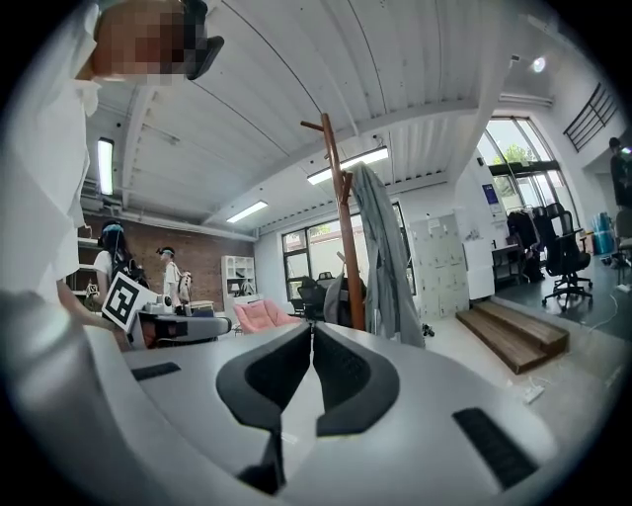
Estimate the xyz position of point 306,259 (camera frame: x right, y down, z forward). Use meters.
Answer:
(-0.286, 0.255, 4.184)

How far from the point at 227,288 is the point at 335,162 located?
4.367 m

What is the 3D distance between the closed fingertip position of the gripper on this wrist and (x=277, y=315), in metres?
2.113

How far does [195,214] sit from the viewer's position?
10.170 ft

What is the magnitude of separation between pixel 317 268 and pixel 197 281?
3.262 metres

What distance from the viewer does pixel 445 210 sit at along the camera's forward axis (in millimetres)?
2546

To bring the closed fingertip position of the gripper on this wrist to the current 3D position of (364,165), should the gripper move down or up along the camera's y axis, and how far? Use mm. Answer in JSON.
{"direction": "up", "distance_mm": 330}

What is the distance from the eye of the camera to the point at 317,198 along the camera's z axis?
11.393 ft

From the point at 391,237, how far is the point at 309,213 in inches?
148.64

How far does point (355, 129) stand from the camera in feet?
4.756

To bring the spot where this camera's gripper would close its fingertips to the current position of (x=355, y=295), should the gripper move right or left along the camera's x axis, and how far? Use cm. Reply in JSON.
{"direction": "right", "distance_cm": 10.9}

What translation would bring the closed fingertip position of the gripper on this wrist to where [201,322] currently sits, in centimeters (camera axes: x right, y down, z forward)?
(-15.1, 4.6, 5.6)

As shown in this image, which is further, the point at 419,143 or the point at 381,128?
the point at 419,143

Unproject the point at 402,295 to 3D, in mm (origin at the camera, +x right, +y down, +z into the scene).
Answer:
(221, 117, 343)

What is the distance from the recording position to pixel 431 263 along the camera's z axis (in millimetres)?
2291

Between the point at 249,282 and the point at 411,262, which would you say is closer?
the point at 411,262

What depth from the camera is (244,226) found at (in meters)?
4.385

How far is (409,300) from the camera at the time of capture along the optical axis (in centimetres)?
33.8

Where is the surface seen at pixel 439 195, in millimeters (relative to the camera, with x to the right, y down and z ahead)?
(2721, -1221, 2619)

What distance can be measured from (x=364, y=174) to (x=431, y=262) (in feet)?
8.877

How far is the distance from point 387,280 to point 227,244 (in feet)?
15.583

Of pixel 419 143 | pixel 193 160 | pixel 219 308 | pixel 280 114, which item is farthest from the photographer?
pixel 219 308

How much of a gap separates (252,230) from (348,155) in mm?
3780

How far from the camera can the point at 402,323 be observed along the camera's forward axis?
1.075 ft

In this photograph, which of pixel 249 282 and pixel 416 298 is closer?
pixel 416 298

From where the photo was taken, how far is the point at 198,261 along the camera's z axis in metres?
3.333

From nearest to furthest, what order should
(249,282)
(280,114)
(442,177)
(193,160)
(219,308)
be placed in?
(280,114), (193,160), (442,177), (219,308), (249,282)
